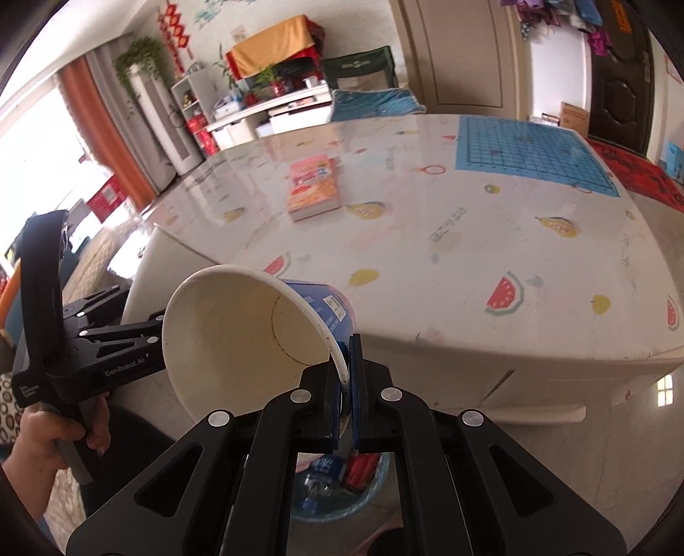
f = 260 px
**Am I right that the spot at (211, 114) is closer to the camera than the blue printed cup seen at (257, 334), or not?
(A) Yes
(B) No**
(B)

